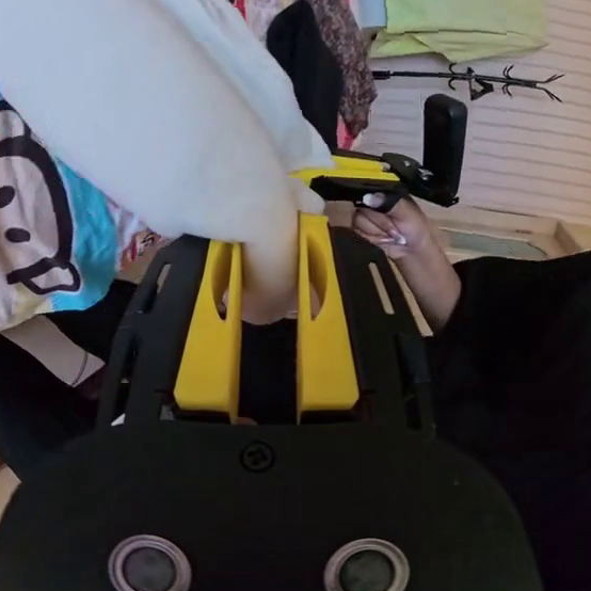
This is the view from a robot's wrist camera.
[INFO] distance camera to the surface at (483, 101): 6ft
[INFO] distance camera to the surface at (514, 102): 6ft
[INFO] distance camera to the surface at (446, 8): 4ft
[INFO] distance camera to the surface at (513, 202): 7ft
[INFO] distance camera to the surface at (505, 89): 5ft
